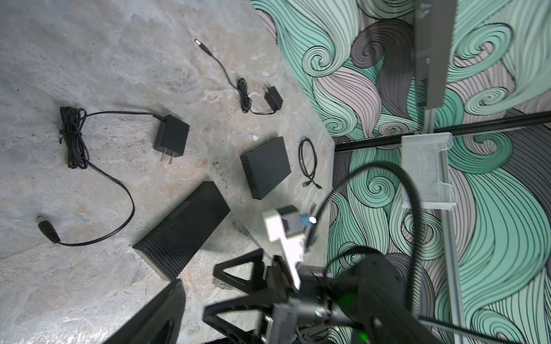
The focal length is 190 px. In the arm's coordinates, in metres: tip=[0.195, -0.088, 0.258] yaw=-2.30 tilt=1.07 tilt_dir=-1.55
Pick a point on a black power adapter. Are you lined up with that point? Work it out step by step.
Black power adapter: at (171, 137)
Spot straight below the gripper: (107, 245)
Error right in the image ≈ 0.051 m
Error up in the image ≈ 0.138 m
Image right, in the arm's axes = (cos(yaw), sin(yaw)) = (cos(-2.30), sin(-2.30)) = (-0.666, -0.746)
Image up, in the arm's axes = (-sin(yaw), cos(yaw)) = (0.746, -0.666)
Move = error right × image right + error up × image up = 0.051 × (-0.666, -0.746) + 0.138 × (0.746, -0.666) = (0.069, -0.130) m
Target = tip + move = (0.195, -0.088) + (0.069, -0.130) = (0.264, -0.218) m
Distance to move = √(0.069² + (-0.130)²) = 0.147 m
Lined up (within 0.02 m)? 0.147 ≥ 0.02, so no
